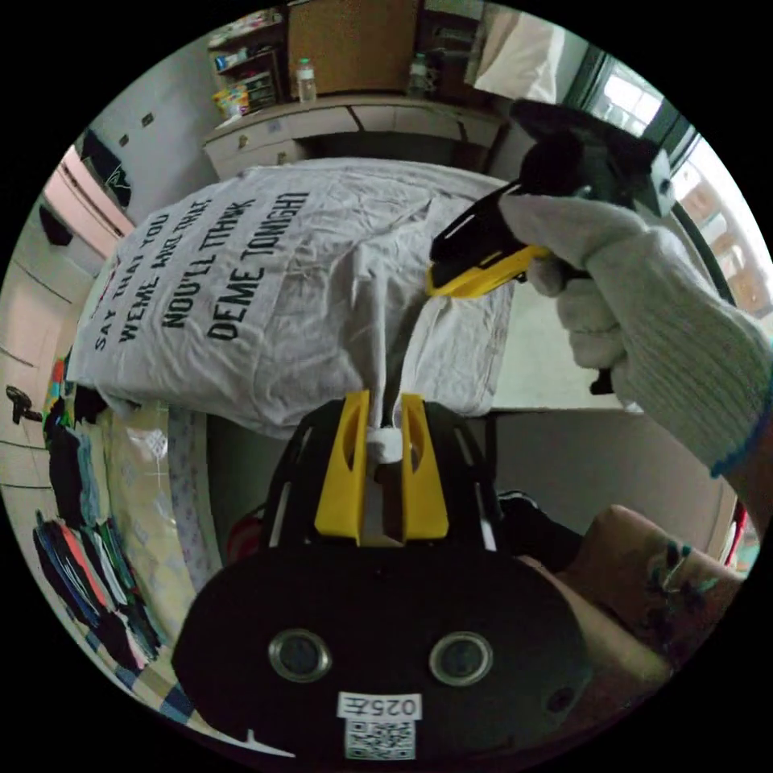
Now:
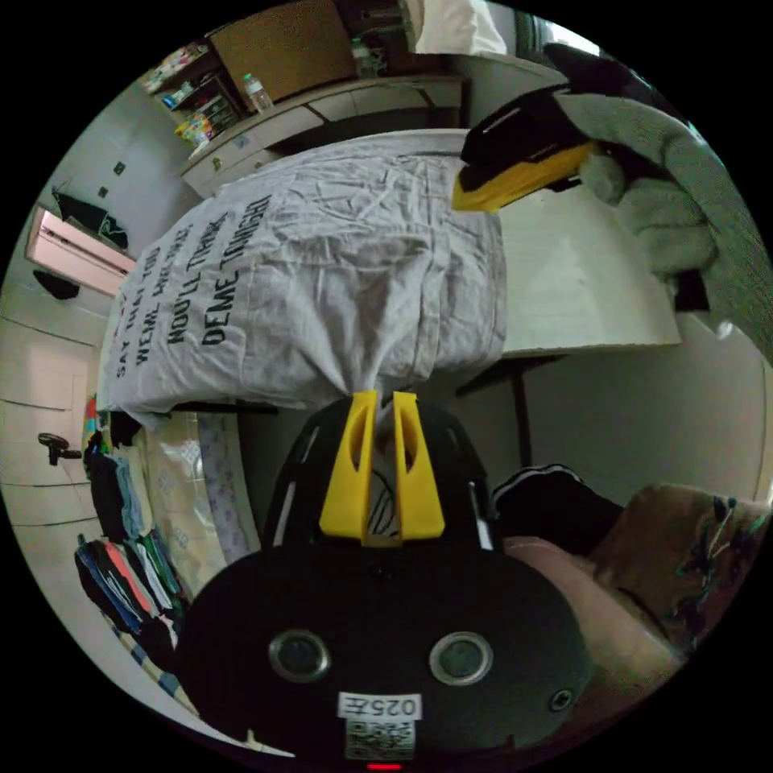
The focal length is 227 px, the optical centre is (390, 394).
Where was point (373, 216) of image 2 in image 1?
[408, 245]
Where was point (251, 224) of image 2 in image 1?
[282, 218]
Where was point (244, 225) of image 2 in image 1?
[273, 217]
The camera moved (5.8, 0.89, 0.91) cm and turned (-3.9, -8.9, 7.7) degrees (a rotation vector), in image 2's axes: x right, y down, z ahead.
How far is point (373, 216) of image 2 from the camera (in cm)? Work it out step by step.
In image 1: (408, 245)
Lens distortion: too large to triangulate
Estimated depth ~ 23.4 cm
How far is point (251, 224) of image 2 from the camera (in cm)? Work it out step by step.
In image 1: (282, 218)
Lens distortion: too large to triangulate
Estimated depth ~ 25.1 cm
